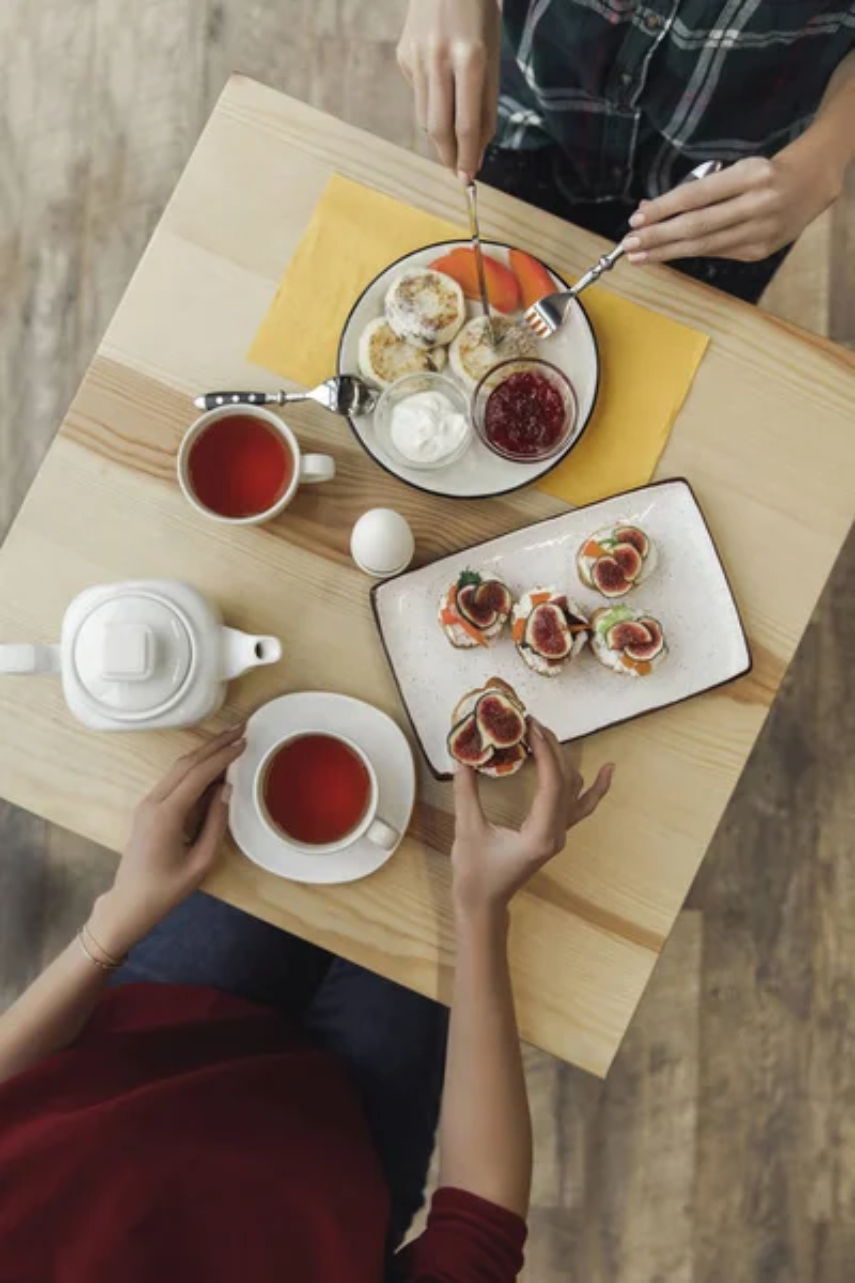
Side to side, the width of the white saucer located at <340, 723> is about 0.15 m.
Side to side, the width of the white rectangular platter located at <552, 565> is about 0.16 m.
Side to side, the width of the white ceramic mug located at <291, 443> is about 0.09 m.
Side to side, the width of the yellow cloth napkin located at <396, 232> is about 0.17 m.
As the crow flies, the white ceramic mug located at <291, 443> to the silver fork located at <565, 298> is 0.24 m.
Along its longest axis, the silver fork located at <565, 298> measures 0.19 m.
